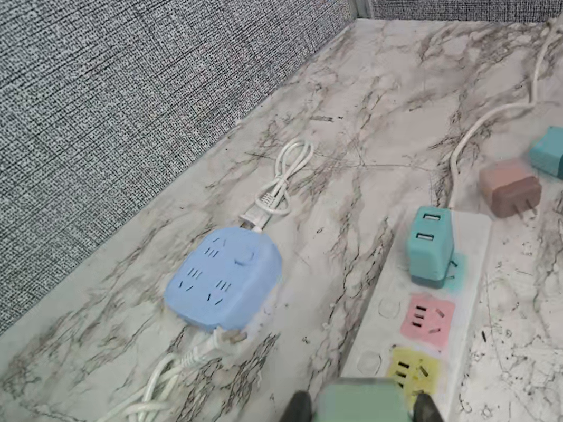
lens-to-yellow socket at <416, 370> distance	0.22 m
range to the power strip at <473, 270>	0.25 m
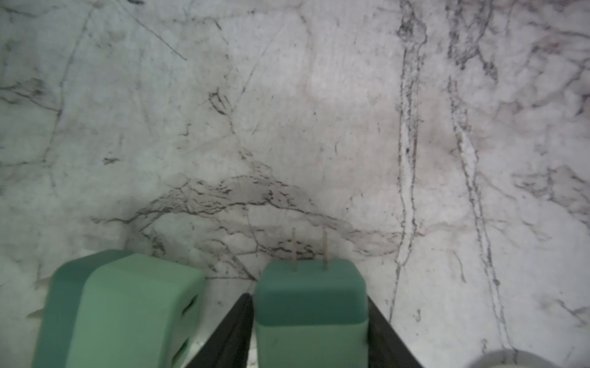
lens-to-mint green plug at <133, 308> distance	0.07 m
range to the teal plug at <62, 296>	0.07 m
